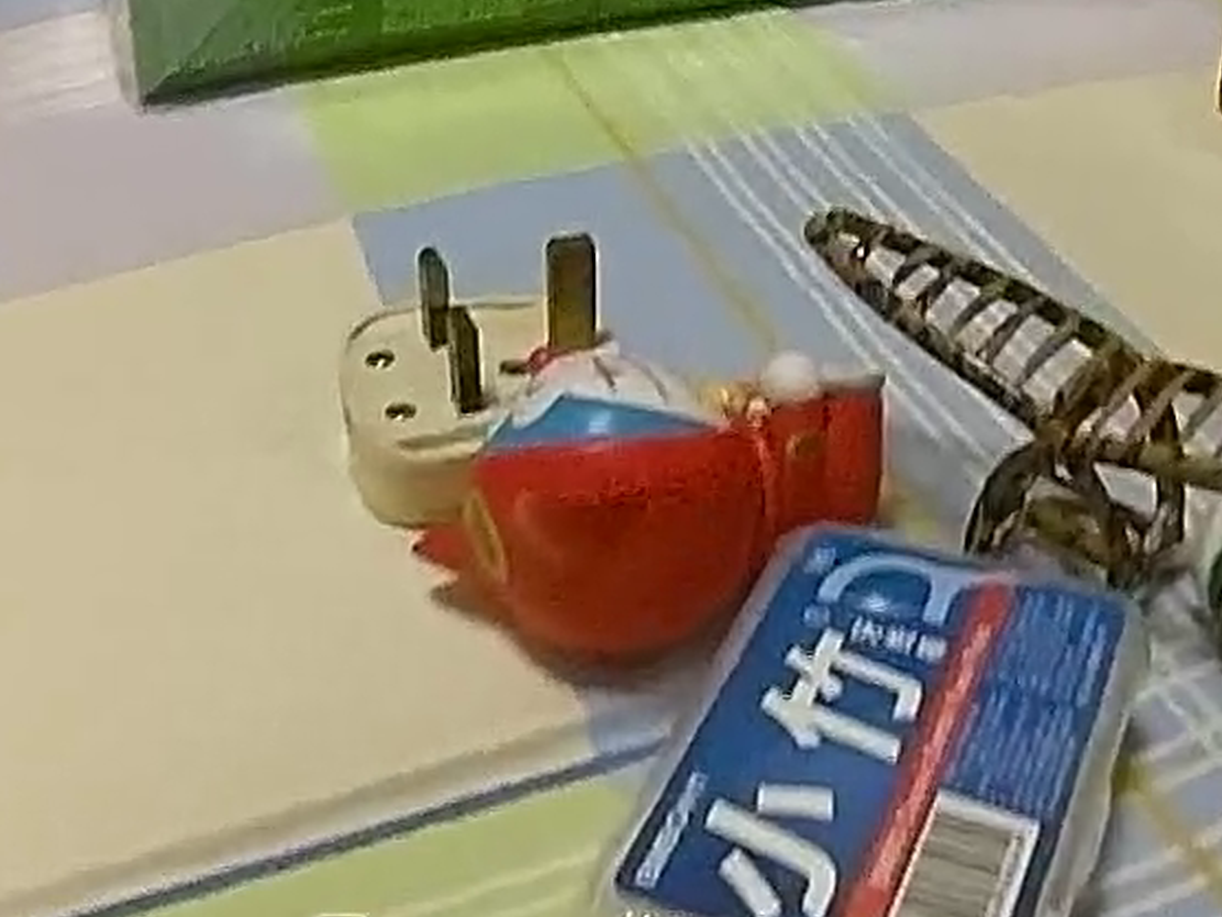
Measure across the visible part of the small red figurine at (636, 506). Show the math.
Actual size: about 6.5 cm
Opposite edges: (466, 501), (877, 515)
Apparent size = sqrt((877 - 466)^2 + (515 - 501)^2) = 411 px
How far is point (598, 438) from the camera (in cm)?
23.1
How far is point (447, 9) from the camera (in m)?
0.418
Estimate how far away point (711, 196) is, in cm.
37.5
